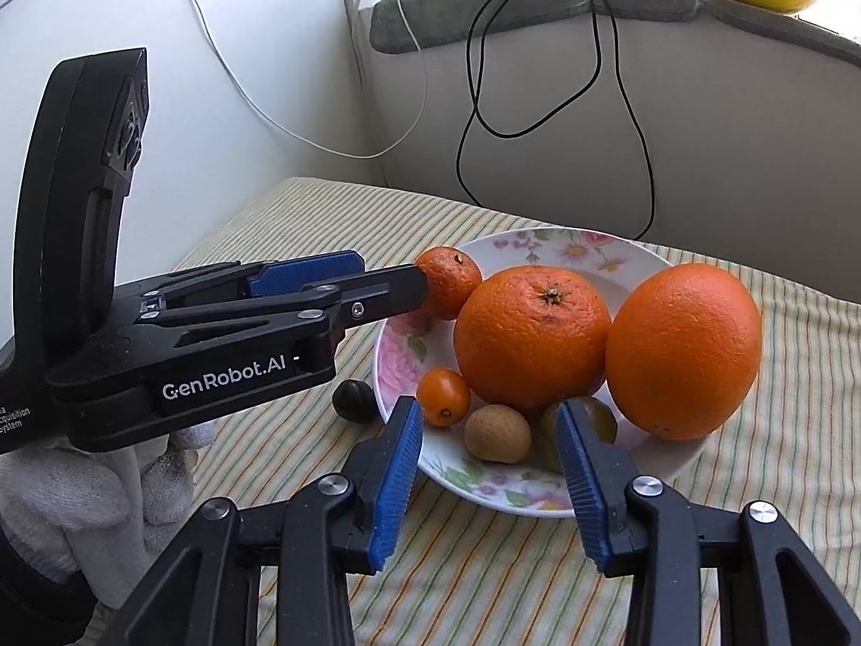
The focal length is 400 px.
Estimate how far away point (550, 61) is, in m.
0.38
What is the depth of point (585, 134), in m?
0.42
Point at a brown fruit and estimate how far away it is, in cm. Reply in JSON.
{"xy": [498, 434], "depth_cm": 15.0}
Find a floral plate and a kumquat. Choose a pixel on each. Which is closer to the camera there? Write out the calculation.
Floral plate: pixel (549, 242), depth ~ 24.7 cm
Kumquat: pixel (442, 395), depth ~ 16.3 cm
Comparison: 16.3 < 24.7
Closer to the camera: kumquat
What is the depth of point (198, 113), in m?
0.32
